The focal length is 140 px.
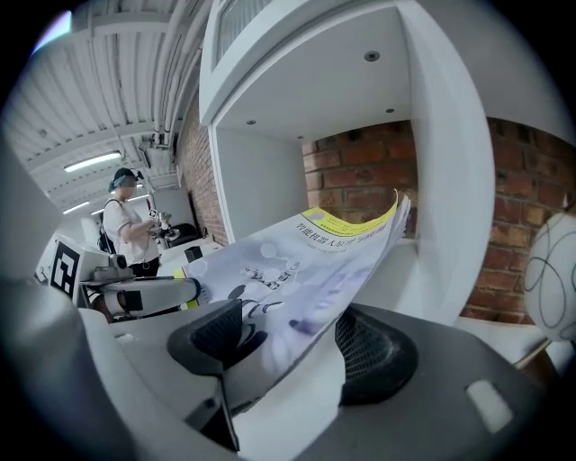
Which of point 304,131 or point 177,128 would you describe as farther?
point 177,128

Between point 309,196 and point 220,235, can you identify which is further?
point 220,235

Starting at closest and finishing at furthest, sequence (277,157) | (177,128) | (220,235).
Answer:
(277,157) → (220,235) → (177,128)

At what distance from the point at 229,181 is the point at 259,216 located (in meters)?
0.085

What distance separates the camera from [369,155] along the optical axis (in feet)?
0.939

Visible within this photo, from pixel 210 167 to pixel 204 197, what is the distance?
0.437m

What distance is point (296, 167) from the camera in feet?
1.045

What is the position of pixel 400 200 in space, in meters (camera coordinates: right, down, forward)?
(0.271, -0.077, 0.269)

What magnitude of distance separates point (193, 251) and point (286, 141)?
0.944 metres

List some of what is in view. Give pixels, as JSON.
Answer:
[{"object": "person", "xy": [127, 225]}, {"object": "book", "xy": [306, 262]}]

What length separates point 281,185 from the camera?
0.947 feet

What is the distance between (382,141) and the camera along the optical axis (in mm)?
254

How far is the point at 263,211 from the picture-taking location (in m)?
0.261

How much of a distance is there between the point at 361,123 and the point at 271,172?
0.674ft

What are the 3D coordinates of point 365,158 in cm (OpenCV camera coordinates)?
(20.0, -18.8, 29.5)

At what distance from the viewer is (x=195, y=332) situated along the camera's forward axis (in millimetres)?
44

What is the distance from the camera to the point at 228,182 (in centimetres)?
20.4

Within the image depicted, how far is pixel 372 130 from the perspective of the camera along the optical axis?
10.14 inches
